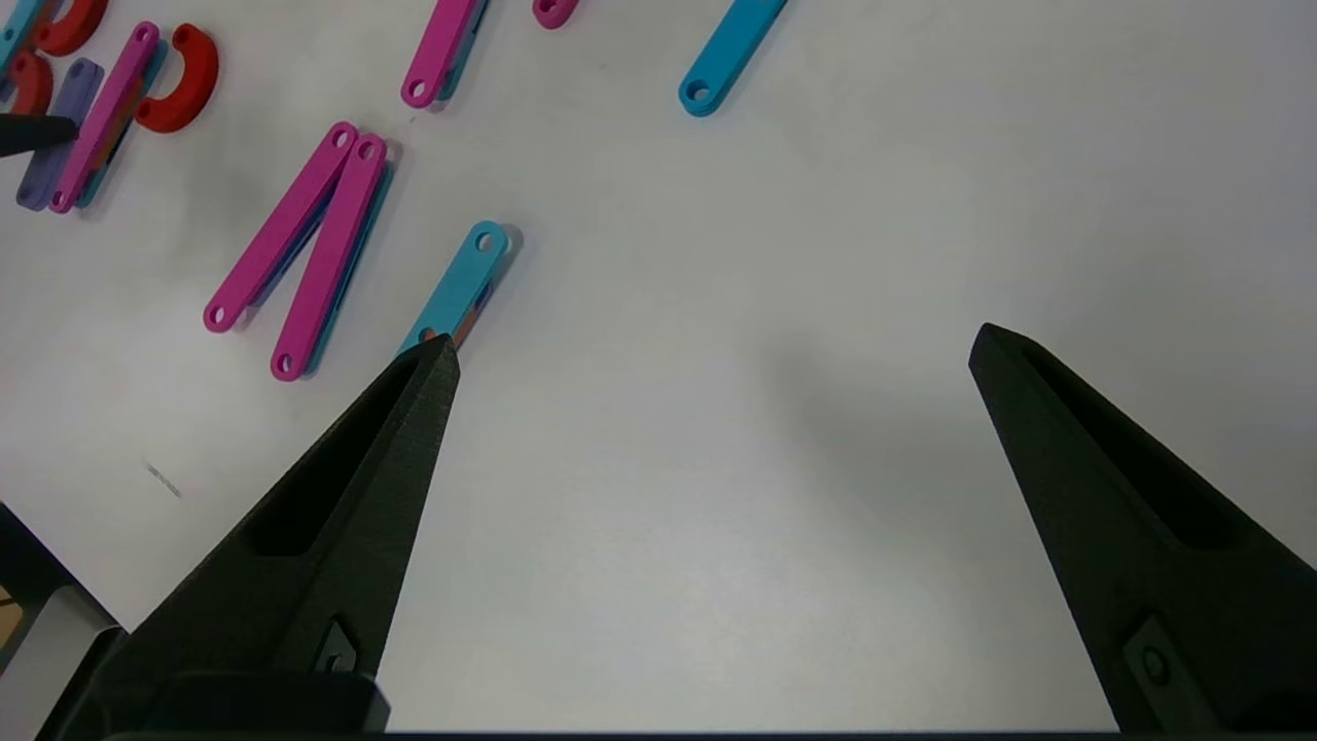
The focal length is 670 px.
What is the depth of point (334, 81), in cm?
36.2
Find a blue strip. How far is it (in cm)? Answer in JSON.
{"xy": [715, 83], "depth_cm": 28.1}
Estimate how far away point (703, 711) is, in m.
0.246
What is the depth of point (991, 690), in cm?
21.9
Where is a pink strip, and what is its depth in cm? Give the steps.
Pixel: (317, 176)
Edge pixels: (210, 330), (353, 126)
Apparent size = sqrt((353 - 210)**2 + (330 - 126)**2) = 249 px
Real size ~ 13.0 cm
Depth = focal length * real size / apparent size = 670 * 13.0 / 249 = 35.0 cm
